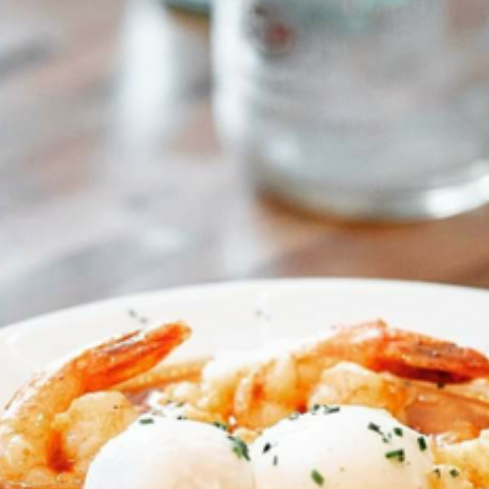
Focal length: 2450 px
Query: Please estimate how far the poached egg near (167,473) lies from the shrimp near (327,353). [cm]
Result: 8.7 centimeters
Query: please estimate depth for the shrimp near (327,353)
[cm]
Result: 66.7 centimeters
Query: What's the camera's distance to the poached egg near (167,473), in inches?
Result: 23.6 inches
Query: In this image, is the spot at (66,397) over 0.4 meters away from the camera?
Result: Yes
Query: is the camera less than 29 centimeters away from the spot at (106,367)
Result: No
